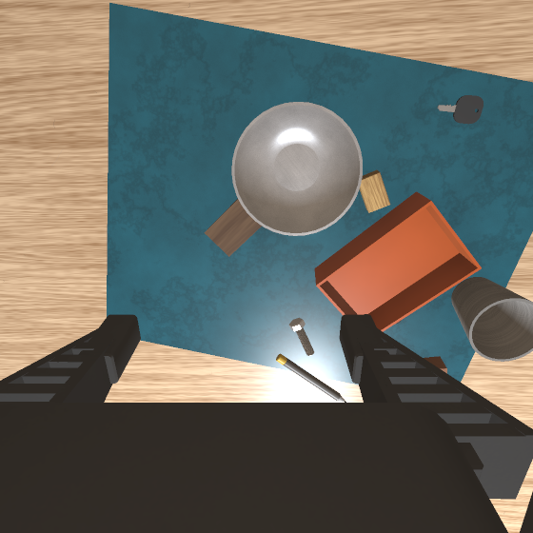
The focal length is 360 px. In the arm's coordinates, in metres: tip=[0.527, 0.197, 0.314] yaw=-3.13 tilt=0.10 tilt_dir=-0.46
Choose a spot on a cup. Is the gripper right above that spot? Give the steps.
Cup: at (498, 323)
Going straight down, the gripper lands at: (284, 180)
Gap right in the picture: about 0.266 m
Gap up in the picture: about -0.167 m
Picture right, in the arm's axes = (cos(yaw), sin(yaw)) = (cos(-3.13), sin(-3.13)) = (-1.000, -0.012)
Picture up, in the arm's axes = (-sin(yaw), cos(yaw)) = (0.012, -1.000)
Move = gap right * picture right + gap up * picture up = 0.266 * (-1.000, -0.012) + (-0.167) * (0.012, -1.000) = (-0.268, 0.164) m
New position = tip + move = (0.527, 0.197) + (-0.268, 0.164) = (0.259, 0.361) m
Distance to move = sqrt((-0.268)^2 + 0.164^2) = 0.314 m
Lined up (within 0.02 m)? 0.314 >= 0.02, so no
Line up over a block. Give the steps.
Block: at (232, 228)
Going straight down, the gripper lands at: (284, 180)
Gap right in the picture: about -0.060 m
Gap up in the picture: about -0.053 m
Picture right, in the arm's axes = (cos(yaw), sin(yaw)) = (cos(-3.13), sin(-3.13)) = (-1.000, -0.012)
Picture up, in the arm's axes = (-sin(yaw), cos(yaw)) = (0.012, -1.000)
Move = gap right * picture right + gap up * picture up = -0.060 * (-1.000, -0.012) + (-0.053) * (0.012, -1.000) = (0.059, 0.054) m
New position = tip + move = (0.527, 0.197) + (0.059, 0.054) = (0.586, 0.251) m
Distance to move = sqrt(0.059^2 + 0.054^2) = 0.080 m
Lined up already (within 0.02 m)? 0.080 >= 0.02, so no
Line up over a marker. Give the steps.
Marker: at (309, 378)
Going straight down, the gripper lands at: (284, 180)
Gap right in the picture: about 0.041 m
Gap up in the picture: about -0.280 m
Picture right, in the arm's axes = (cos(yaw), sin(yaw)) = (cos(-3.13), sin(-3.13)) = (-1.000, -0.012)
Picture up, in the arm's axes = (-sin(yaw), cos(yaw)) = (0.012, -1.000)
Move = gap right * picture right + gap up * picture up = 0.041 * (-1.000, -0.012) + (-0.280) * (0.012, -1.000) = (-0.044, 0.280) m
New position = tip + move = (0.527, 0.197) + (-0.044, 0.280) = (0.483, 0.477) m
Distance to move = sqrt((-0.044)^2 + 0.280^2) = 0.283 m
Lined up already (within 0.02 m)? 0.283 >= 0.02, so no
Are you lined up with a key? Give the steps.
Key: at (465, 108)
Going straight down, the gripper lands at: (284, 180)
Gap right in the picture: about 0.194 m
Gap up in the picture: about 0.077 m
Picture right, in the arm's axes = (cos(yaw), sin(yaw)) = (cos(-3.13), sin(-3.13)) = (-1.000, -0.012)
Picture up, in the arm's axes = (-sin(yaw), cos(yaw)) = (0.012, -1.000)
Move = gap right * picture right + gap up * picture up = 0.194 * (-1.000, -0.012) + 0.077 * (0.012, -1.000) = (-0.193, -0.079) m
New position = tip + move = (0.527, 0.197) + (-0.193, -0.079) = (0.334, 0.118) m
Distance to move = sqrt((-0.193)^2 + (-0.079)^2) = 0.209 m
Lined up (within 0.02 m)? 0.209 >= 0.02, so no
